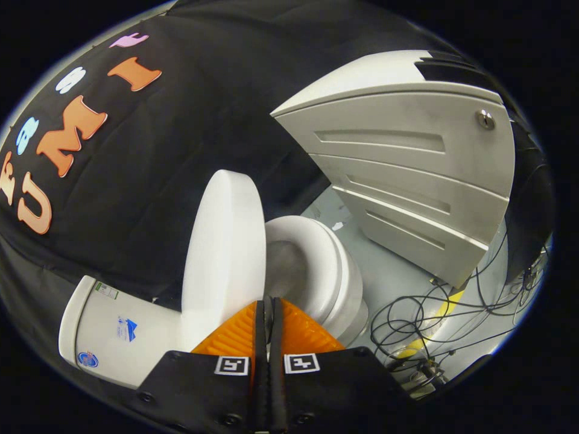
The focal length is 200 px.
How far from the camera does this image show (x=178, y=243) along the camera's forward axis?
0.939 meters

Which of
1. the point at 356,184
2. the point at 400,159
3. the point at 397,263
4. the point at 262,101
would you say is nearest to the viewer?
the point at 400,159

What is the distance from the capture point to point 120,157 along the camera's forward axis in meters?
0.612

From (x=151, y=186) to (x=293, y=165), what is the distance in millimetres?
752

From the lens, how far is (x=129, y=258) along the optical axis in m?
0.815

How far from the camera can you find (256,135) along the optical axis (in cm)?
90.6

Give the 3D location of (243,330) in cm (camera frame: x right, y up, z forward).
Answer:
(-2.5, -7.7, 9.6)

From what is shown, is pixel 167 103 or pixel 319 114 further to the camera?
pixel 167 103

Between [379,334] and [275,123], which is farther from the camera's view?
[275,123]

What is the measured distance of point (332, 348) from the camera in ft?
0.261

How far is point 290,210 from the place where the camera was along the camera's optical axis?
1183 mm

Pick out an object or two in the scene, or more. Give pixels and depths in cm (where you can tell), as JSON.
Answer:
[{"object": "white toilet lid", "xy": [222, 246]}, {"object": "white cistern", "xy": [117, 338]}, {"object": "grey metal drawer cabinet", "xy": [406, 181], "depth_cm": 26.7}, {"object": "white seat ring", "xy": [322, 264]}]

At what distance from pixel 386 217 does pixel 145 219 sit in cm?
100.1

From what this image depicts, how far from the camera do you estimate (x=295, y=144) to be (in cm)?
101.4

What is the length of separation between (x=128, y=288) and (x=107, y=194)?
73.1cm

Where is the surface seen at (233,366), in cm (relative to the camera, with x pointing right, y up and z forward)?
(-2.1, -7.1, 5.6)

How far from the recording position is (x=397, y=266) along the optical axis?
0.603 m

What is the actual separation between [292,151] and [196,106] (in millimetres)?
571
